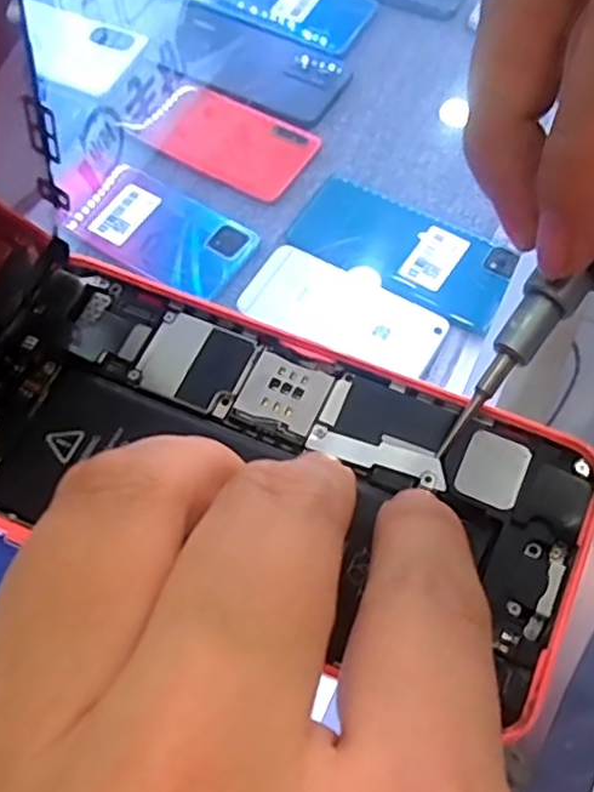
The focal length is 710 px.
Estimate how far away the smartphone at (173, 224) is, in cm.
50.8
